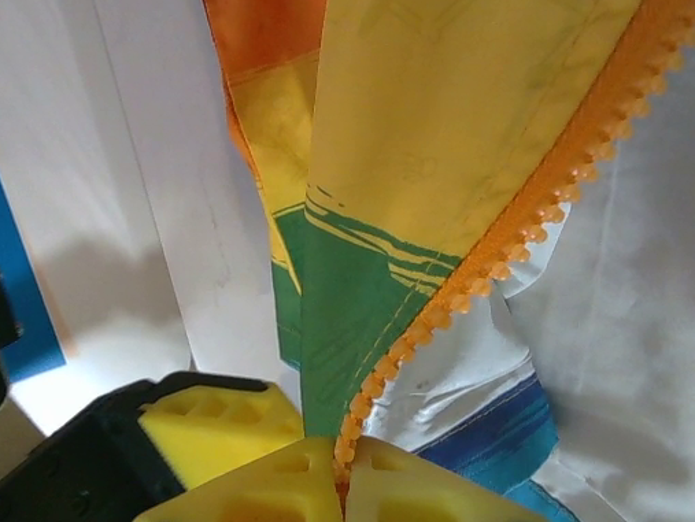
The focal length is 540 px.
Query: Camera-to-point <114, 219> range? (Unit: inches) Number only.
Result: 24
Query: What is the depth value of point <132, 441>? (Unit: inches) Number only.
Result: 7
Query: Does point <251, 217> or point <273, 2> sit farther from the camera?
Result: point <251, 217>
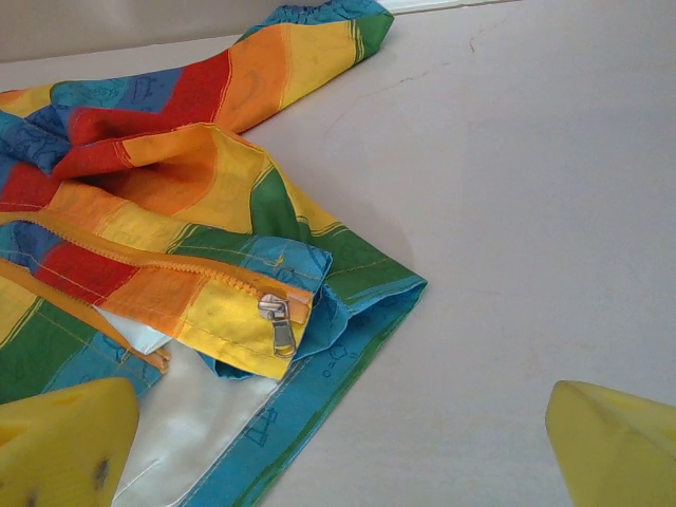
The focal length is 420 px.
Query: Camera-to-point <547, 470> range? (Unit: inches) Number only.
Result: 6
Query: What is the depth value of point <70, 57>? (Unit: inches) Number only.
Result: 18
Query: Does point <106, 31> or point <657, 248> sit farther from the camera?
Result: point <106, 31>
